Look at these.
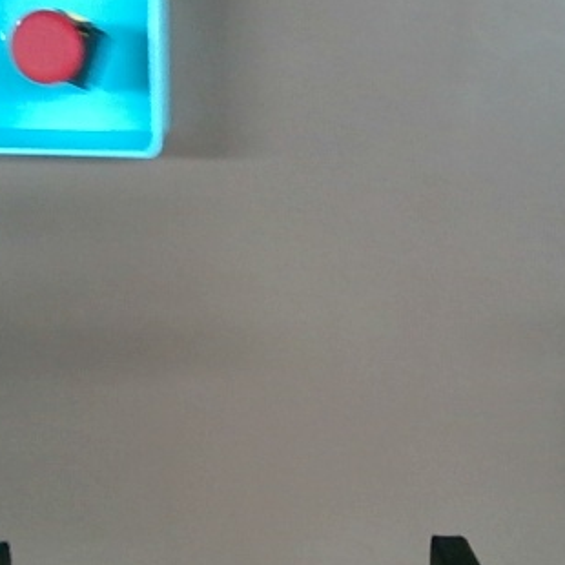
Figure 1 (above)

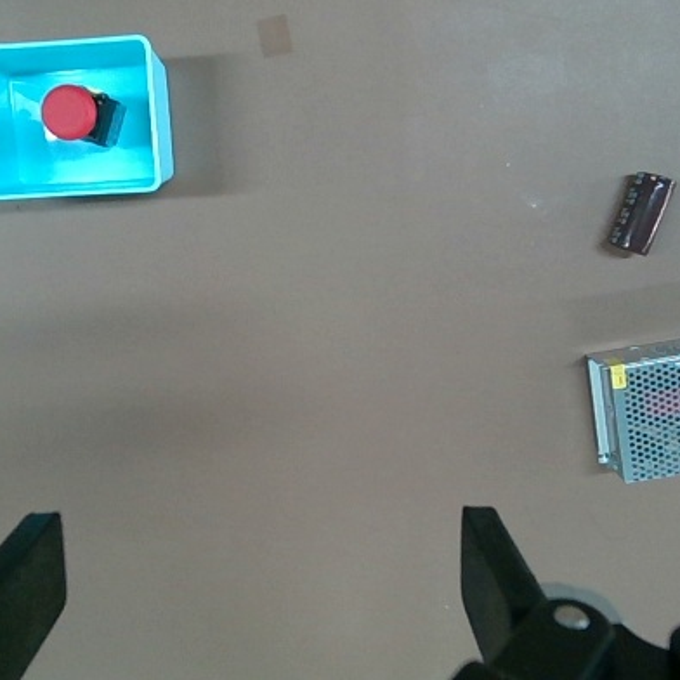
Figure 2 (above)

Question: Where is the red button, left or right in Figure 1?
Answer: left

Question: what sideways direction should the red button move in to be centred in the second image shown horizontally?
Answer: right

